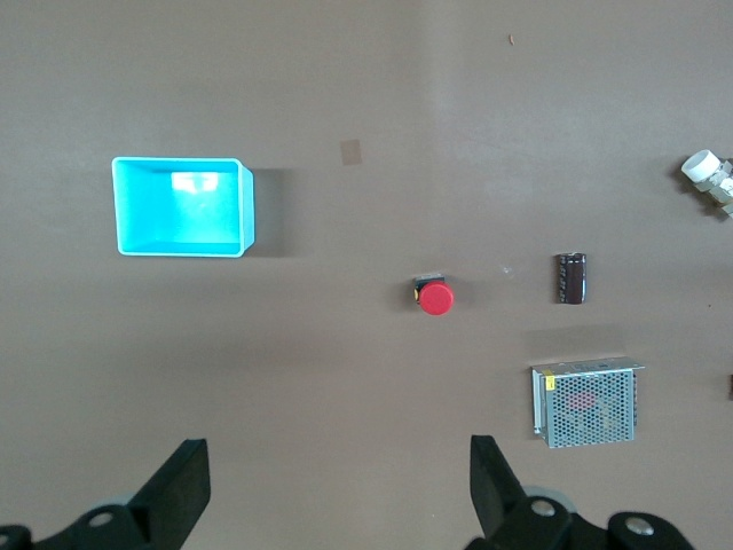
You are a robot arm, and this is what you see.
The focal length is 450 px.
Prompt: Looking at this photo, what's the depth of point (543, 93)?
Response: 53.0 centimeters

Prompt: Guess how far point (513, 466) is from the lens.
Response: 60.9 centimeters

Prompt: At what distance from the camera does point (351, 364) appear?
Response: 59.0 centimeters

